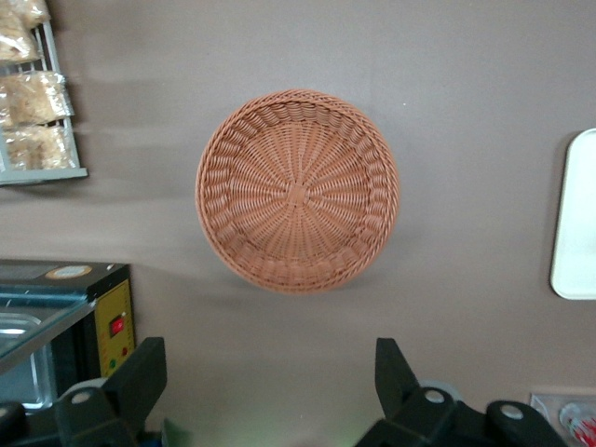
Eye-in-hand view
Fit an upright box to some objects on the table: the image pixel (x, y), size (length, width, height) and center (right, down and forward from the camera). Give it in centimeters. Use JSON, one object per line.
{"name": "round wicker basket", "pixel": [297, 190], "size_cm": [28.2, 28.2, 5.6], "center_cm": [-0.2, -4.3, 54.5]}

